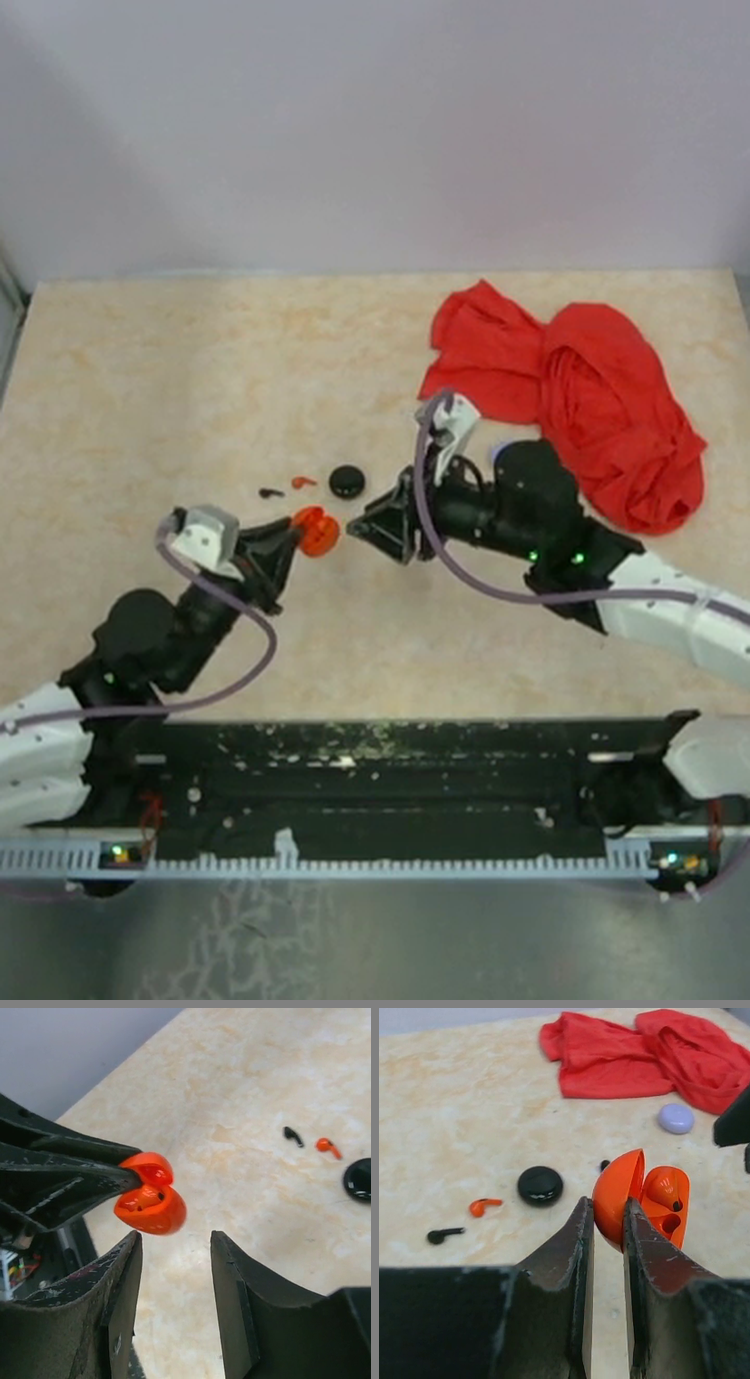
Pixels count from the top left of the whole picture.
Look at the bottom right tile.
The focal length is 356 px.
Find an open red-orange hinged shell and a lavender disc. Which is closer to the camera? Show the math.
Open red-orange hinged shell: at (651, 1197), depth ≈ 15.4 cm
Lavender disc: at (677, 1118), depth ≈ 47.7 cm
Compare the depths: 15.4 < 47.7
Answer: open red-orange hinged shell
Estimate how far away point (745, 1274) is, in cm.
35.0
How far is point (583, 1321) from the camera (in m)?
0.084
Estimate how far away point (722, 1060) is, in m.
0.579
